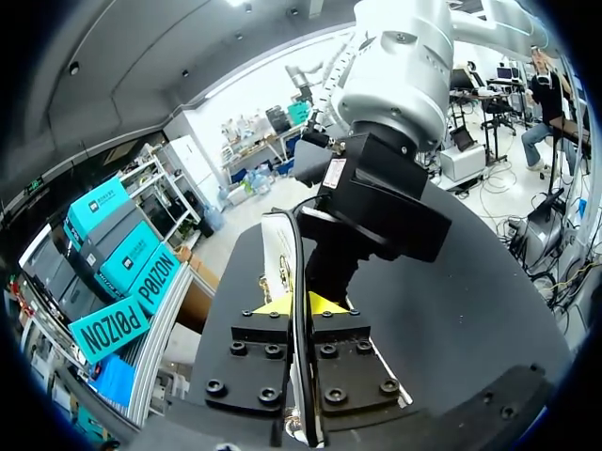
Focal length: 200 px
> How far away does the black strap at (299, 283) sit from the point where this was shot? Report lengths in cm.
I'd say 10.1 centimetres.
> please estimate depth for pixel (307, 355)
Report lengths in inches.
Estimated at 3.0 inches.
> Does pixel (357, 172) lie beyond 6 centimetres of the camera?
Yes.
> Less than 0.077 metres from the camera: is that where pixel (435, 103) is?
No.
